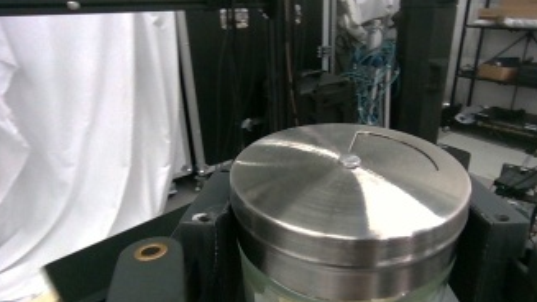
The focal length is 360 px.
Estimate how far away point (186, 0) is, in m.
1.031
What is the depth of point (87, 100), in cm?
150.2
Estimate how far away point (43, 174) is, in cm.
147.8
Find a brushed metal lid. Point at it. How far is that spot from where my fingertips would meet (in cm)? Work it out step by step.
Where the fingertips would meet: at (331, 187), depth: about 11.2 cm
Brushed metal lid: at (350, 192), depth: about 7.5 cm
Forward = object depth - fingertip depth = 7.5 - 11.2 = -3.7 cm
Right of the fingertips: about 0.1 cm
Down from the fingertips: about -0.1 cm
Total distance = sqrt(forward^2 + right^2 + down^2) = sqrt((-3.7)^2 + 0.1^2 + (-0.1)^2) = 3.7 cm
